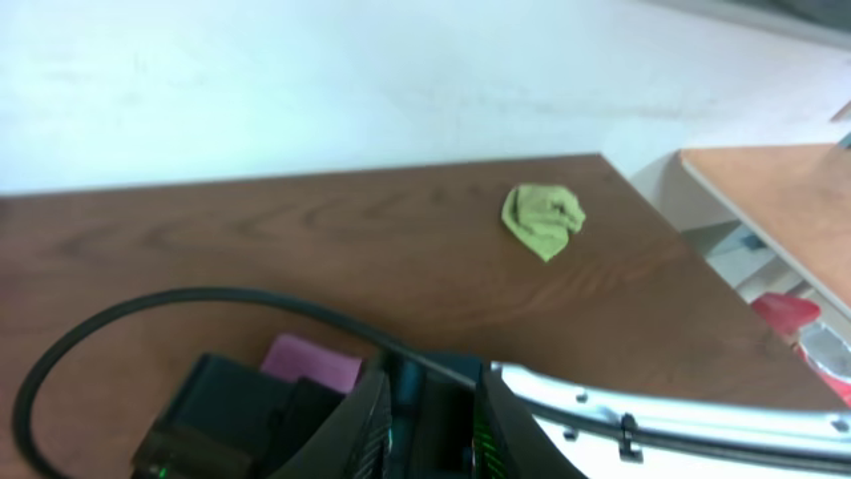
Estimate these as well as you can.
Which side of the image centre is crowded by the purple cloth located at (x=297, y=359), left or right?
left

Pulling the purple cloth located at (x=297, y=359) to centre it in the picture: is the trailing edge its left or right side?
left

